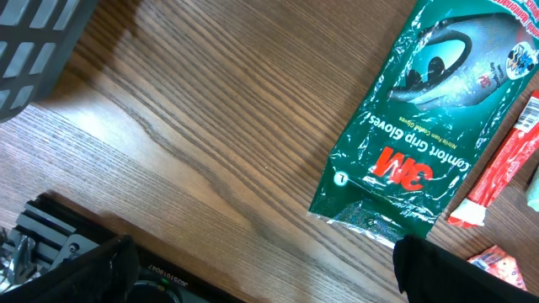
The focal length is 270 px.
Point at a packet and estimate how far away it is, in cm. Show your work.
Location: (517, 148)
Opposite edges: (493, 157), (516, 172)
Apparent size = √((516 - 493)² + (172 - 157)²) = 27 px
Real size ≈ 2.9 cm
Depth = focal length × real size / apparent size = 270 × 2.9 / 27 = 29.0 cm
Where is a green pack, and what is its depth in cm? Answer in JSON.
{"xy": [459, 68], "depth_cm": 23.6}
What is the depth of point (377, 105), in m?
0.25
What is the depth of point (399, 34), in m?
0.24
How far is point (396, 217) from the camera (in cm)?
28.0
